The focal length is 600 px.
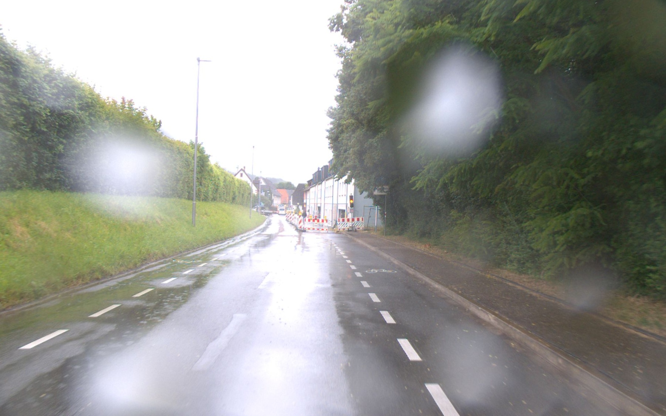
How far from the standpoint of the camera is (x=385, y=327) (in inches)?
311

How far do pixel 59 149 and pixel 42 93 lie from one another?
2324mm

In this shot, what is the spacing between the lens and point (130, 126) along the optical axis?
89.0ft

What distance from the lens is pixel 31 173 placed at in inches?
716

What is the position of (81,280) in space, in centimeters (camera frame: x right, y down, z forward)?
(-495, 136, 1182)

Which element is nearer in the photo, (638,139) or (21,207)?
(638,139)

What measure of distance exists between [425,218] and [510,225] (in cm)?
1449

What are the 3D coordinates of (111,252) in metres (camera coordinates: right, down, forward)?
(-5.26, 1.00, 14.22)

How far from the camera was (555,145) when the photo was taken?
11085 millimetres

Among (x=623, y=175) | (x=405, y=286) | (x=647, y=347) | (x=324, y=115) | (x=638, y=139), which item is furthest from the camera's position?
(x=324, y=115)

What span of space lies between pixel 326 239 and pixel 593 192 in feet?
127

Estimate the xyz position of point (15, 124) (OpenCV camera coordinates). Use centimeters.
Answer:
(-841, -211, 1592)

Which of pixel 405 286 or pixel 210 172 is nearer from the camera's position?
pixel 405 286

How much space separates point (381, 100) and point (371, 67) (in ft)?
27.1

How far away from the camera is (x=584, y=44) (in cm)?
656

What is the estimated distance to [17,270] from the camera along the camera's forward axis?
33.3ft

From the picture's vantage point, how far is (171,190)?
37.5 metres

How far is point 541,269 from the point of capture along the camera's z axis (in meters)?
12.2

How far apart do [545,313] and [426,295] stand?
299cm

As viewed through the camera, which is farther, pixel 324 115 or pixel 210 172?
pixel 210 172

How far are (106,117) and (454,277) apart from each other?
1610 cm

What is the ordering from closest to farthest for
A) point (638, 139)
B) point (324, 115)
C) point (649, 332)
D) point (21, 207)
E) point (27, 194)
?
point (649, 332) → point (638, 139) → point (21, 207) → point (27, 194) → point (324, 115)

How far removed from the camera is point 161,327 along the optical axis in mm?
7837
